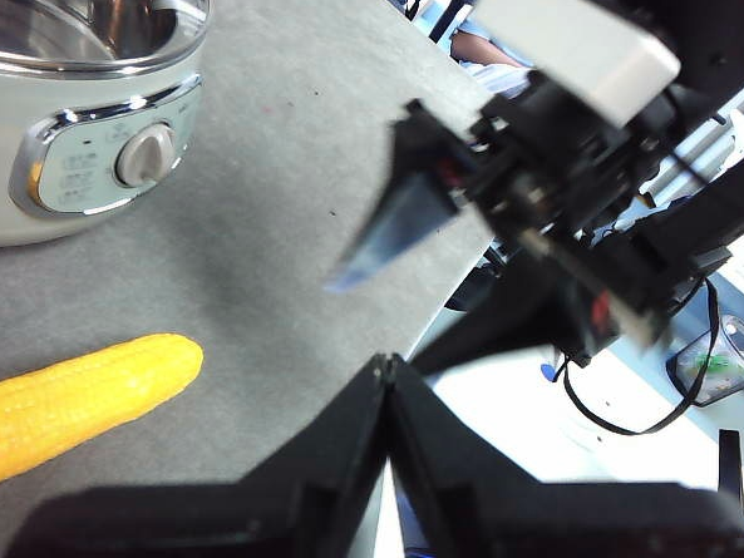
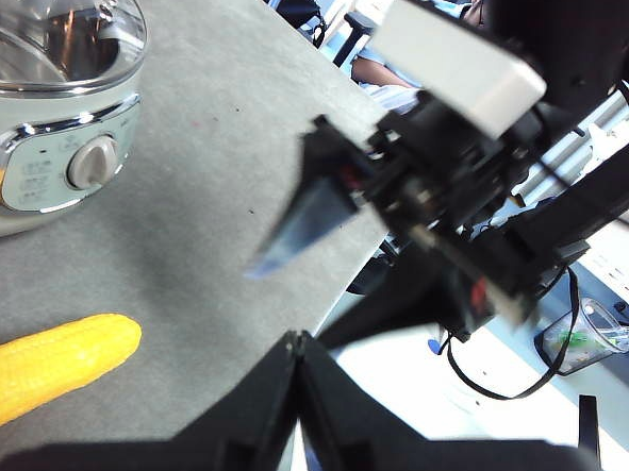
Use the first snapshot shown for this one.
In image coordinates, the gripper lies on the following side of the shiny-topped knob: right.
